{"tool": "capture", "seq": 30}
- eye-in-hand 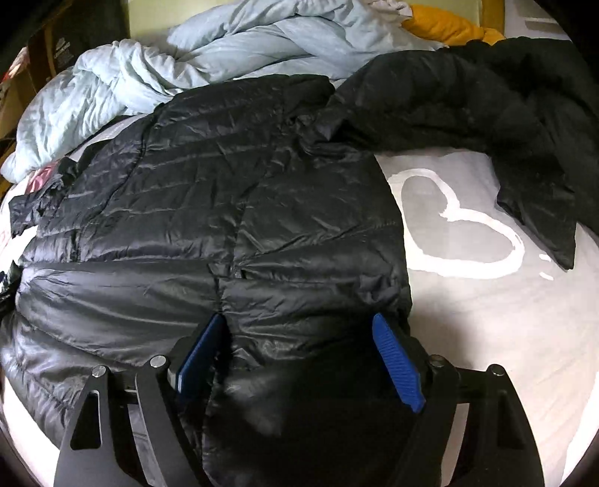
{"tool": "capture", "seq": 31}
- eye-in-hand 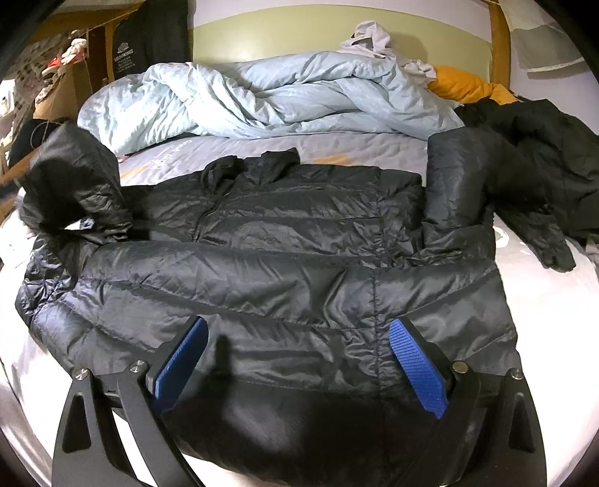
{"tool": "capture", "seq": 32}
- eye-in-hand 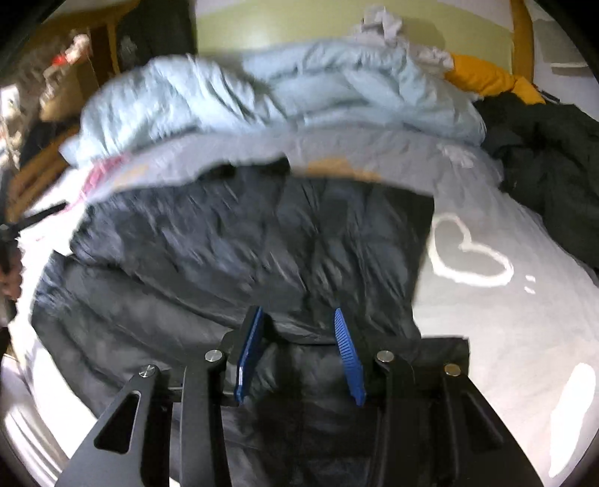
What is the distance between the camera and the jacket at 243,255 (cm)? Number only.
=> 21.1
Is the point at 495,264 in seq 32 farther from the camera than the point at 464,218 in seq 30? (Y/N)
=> Y
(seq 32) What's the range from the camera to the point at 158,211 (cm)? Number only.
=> 26.8
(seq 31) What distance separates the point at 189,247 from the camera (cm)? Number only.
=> 16.0
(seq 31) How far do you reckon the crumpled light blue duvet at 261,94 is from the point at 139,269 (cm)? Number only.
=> 64.8
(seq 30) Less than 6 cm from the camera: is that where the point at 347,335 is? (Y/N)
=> N
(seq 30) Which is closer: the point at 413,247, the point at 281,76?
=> point at 413,247
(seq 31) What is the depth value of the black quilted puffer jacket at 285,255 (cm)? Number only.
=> 16.2
